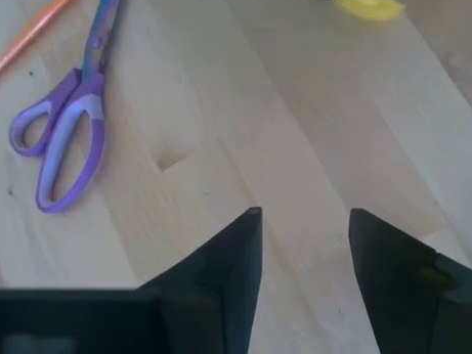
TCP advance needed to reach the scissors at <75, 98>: 13.4 centimetres
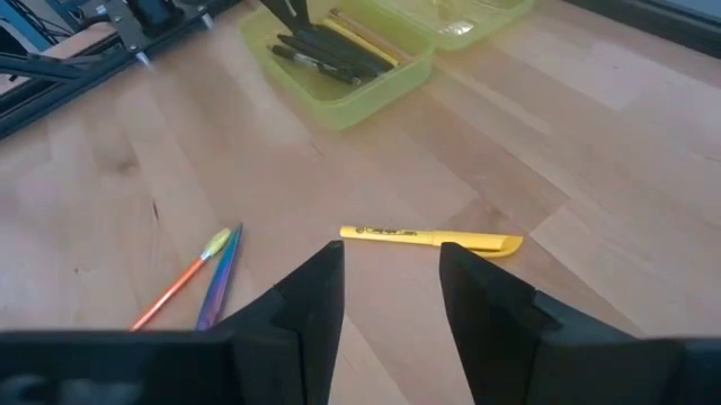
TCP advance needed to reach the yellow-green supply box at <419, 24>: 34.6 centimetres
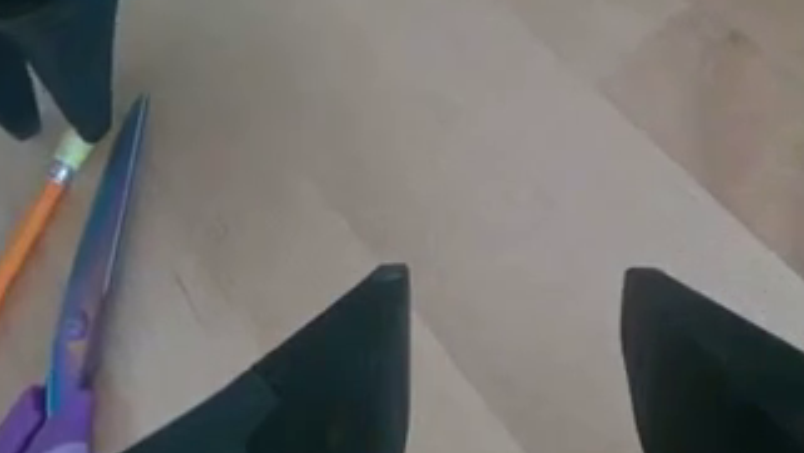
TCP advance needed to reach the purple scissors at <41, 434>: 11.7 centimetres
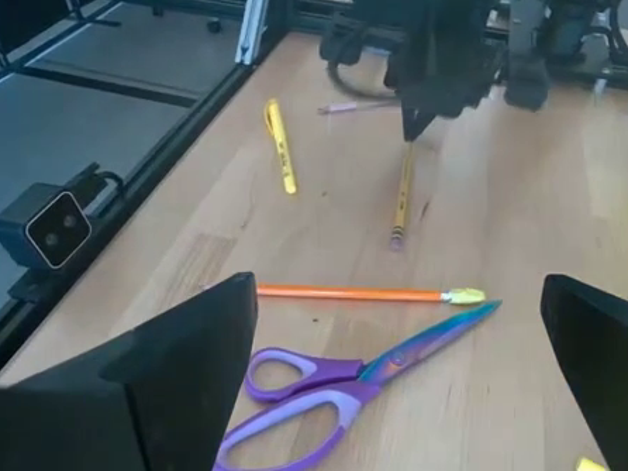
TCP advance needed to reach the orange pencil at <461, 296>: 19.5 centimetres
